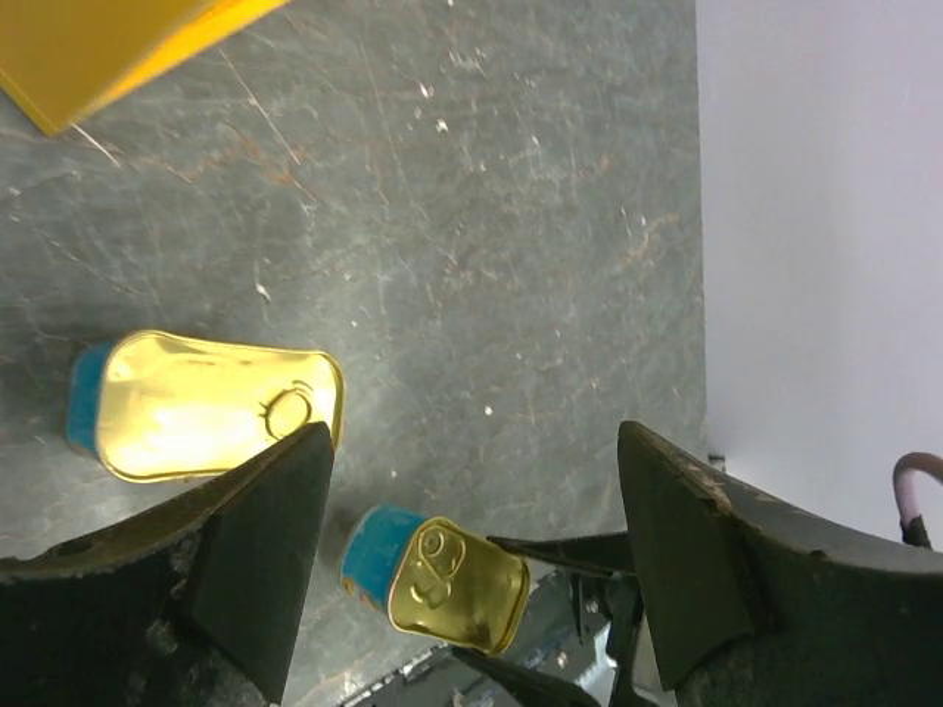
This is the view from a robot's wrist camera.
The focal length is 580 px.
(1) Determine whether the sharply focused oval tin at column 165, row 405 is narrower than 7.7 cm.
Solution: yes
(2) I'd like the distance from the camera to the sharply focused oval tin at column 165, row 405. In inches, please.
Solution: 8.3
